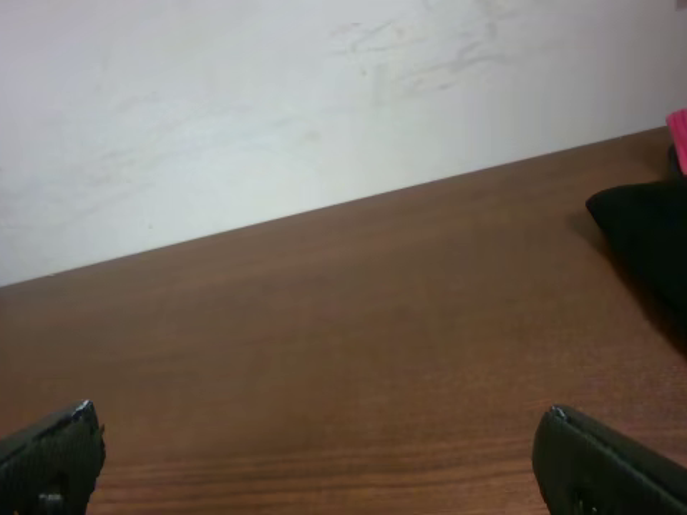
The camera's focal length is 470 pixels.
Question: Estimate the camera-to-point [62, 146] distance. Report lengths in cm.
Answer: 60.3

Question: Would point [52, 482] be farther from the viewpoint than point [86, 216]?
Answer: No.

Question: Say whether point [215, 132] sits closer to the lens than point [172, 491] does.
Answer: No.

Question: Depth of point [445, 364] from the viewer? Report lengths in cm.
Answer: 33.8

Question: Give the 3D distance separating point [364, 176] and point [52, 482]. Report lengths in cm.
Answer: 56.5

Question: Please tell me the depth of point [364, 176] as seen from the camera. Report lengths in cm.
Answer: 61.6

